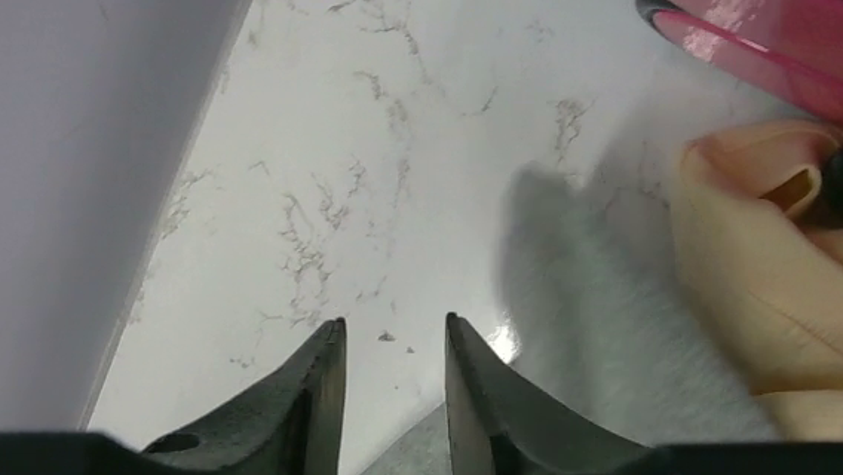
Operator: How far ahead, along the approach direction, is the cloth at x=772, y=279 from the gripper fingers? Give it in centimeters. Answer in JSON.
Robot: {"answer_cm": 3.2}
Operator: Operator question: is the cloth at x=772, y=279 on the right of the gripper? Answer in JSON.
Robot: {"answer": true}
